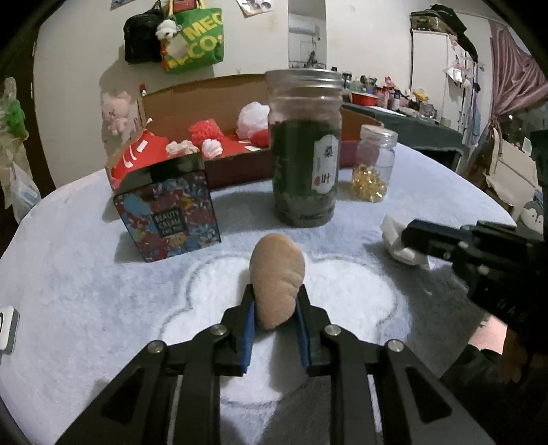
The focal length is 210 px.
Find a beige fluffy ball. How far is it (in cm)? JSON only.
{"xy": [276, 265], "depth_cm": 10.8}
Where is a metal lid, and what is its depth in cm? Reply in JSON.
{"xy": [295, 76], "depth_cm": 10.3}
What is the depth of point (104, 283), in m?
0.13
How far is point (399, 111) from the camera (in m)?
0.92
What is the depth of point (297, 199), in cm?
16.3
